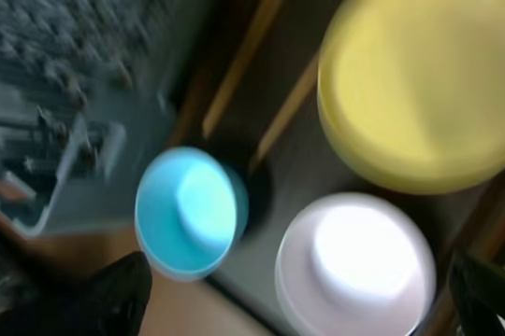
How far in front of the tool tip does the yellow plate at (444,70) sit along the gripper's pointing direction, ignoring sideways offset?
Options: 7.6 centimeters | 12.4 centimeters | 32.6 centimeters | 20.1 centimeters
20.1 centimeters
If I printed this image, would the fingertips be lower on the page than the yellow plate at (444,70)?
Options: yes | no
yes
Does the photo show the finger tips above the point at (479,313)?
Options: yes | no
yes
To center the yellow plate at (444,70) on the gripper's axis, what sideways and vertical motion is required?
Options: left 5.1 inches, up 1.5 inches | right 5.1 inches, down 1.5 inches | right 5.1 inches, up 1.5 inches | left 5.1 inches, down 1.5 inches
right 5.1 inches, up 1.5 inches
